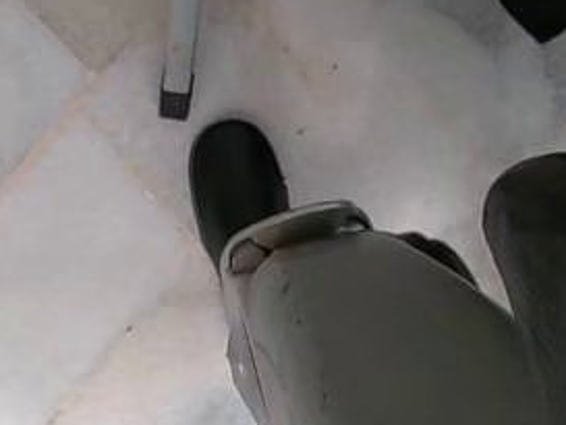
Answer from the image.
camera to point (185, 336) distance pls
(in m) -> That's 0.644 m.
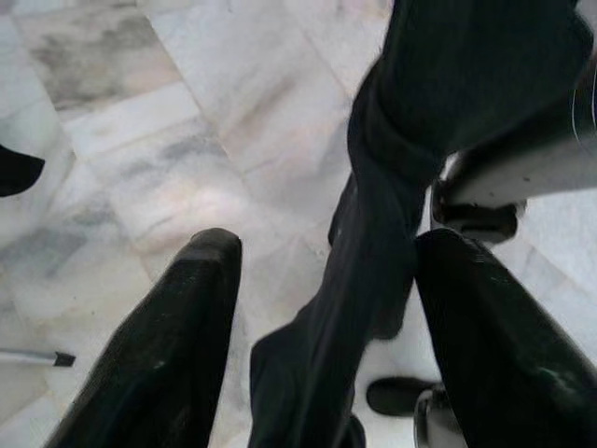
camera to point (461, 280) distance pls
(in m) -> That's 0.073 m.
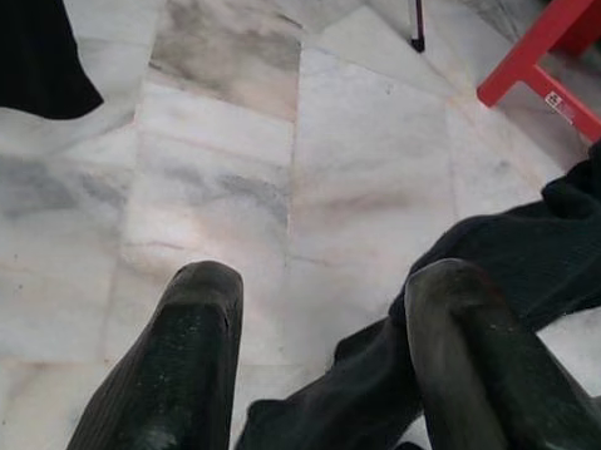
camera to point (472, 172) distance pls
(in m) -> That's 1.052 m.
